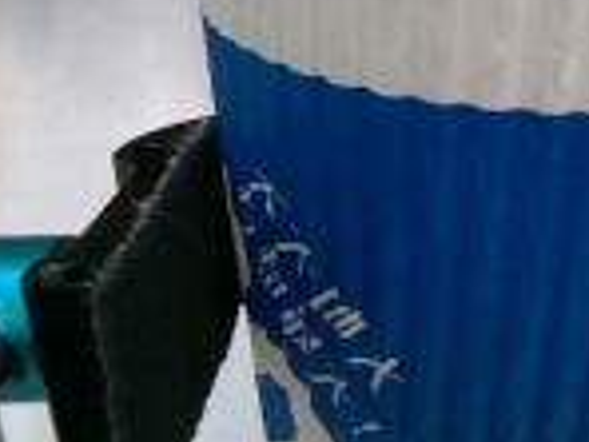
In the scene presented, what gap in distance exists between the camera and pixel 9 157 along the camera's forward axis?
291 mm

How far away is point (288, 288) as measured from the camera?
0.284ft

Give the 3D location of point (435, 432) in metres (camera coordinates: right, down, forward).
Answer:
(0.014, 0.021, 0.084)

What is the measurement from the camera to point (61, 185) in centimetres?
28.1

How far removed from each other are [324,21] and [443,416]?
3.9 cm

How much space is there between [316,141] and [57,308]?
0.081 feet

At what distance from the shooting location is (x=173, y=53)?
328 mm

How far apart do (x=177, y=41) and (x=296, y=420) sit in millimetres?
257

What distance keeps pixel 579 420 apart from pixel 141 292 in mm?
42

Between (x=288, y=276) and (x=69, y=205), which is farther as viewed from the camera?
(x=69, y=205)

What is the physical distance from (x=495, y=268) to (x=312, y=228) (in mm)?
17

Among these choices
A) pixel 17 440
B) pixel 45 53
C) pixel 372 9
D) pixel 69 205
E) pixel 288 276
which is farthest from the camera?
pixel 45 53

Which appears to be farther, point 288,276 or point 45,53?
point 45,53

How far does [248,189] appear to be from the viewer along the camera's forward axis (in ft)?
0.282

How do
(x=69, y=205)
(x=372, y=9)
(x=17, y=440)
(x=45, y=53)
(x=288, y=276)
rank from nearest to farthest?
(x=372, y=9), (x=288, y=276), (x=17, y=440), (x=69, y=205), (x=45, y=53)

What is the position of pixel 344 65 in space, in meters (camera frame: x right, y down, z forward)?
(0.004, -0.012, 0.069)

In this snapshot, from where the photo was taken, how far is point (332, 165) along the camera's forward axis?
7.4 centimetres

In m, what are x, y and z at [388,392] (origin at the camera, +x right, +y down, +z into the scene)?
(0.009, 0.017, 0.084)

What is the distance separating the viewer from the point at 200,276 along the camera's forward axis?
3.60 inches

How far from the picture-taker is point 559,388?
78 millimetres

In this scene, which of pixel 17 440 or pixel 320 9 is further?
pixel 17 440

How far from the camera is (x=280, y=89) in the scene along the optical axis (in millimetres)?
75
